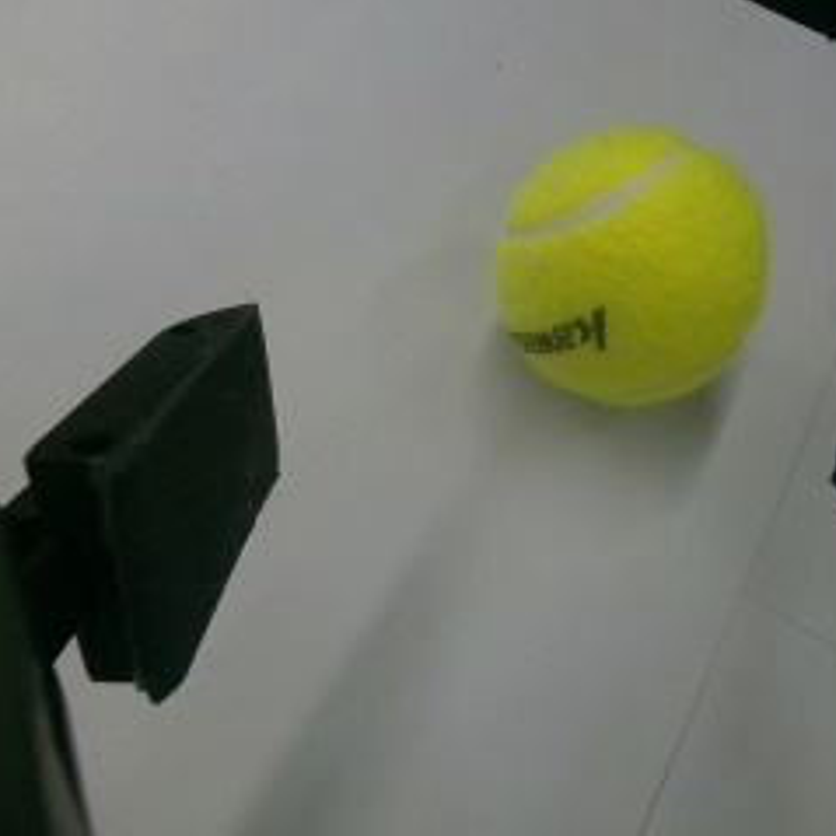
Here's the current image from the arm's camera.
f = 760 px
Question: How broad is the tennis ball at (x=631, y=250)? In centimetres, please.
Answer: Approximately 6.1 cm.

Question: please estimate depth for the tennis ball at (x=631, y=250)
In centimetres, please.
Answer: It's roughly 15.8 cm from the lens.

